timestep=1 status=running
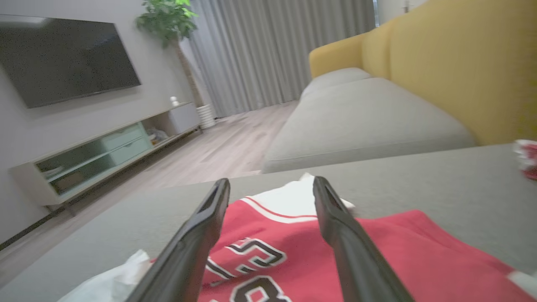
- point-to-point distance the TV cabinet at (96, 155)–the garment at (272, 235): 2269 mm
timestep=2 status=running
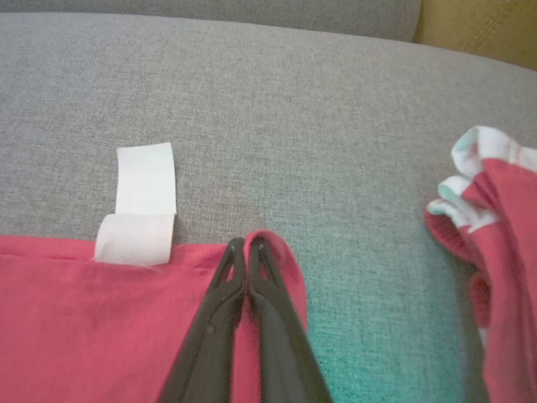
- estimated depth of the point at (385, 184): 136 mm
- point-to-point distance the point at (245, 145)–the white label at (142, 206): 56 mm
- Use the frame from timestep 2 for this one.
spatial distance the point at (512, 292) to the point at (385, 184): 66 mm
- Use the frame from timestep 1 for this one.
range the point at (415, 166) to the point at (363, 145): 217 mm
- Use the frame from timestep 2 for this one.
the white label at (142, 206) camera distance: 113 mm
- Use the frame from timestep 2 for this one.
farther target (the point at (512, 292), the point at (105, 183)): the point at (105, 183)
